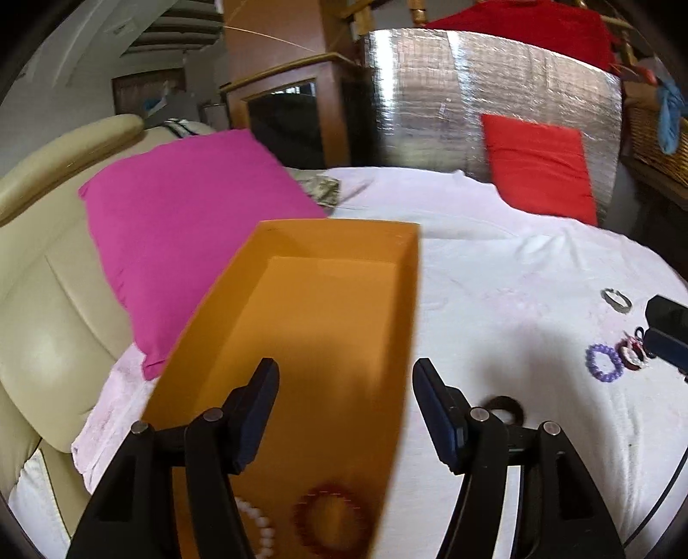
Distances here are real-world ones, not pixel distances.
1. What's the as-the-crow-flies distance from the point at x=296, y=253 to the point at x=509, y=268? Answer in a sentence.
The segment joining the point at x=296, y=253 and the point at x=509, y=268 has a length of 32.8 cm.
2. What's the as-the-crow-flies distance from the point at x=247, y=114 to the point at x=267, y=96? Answer in a sentence.
The segment joining the point at x=247, y=114 and the point at x=267, y=96 has a length of 10.5 cm.
3. What's the as-the-crow-flies distance from the point at x=433, y=180 to the point at x=318, y=213? Answer in a sentence.
The segment joining the point at x=433, y=180 and the point at x=318, y=213 has a length of 30.1 cm.
4. Give me the difference in range between the point at x=247, y=114 and the point at x=318, y=213, the first being farther. Answer in a sentence.
Taking the point at x=318, y=213 as the reference, the point at x=247, y=114 is farther away by 29.3 cm.
5. Let me know the depth of the point at x=433, y=180. Answer in a sentence.
The depth of the point at x=433, y=180 is 54.6 cm.
